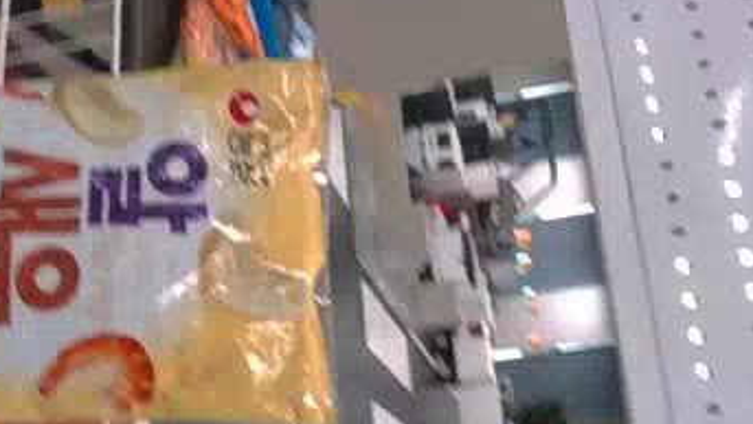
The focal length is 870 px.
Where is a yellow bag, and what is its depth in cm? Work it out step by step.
Location: (104, 249)
Edge pixels: (68, 82), (68, 418)
Apparent size = 418 − 82 = 336 px
Real size ≈ 15.6 cm
Distance = focal length × real size ÷ apparent size = 870 × 15.6 ÷ 336 = 40.4 cm
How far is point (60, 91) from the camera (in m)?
0.40
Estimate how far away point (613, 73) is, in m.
0.41
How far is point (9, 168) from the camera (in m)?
0.38
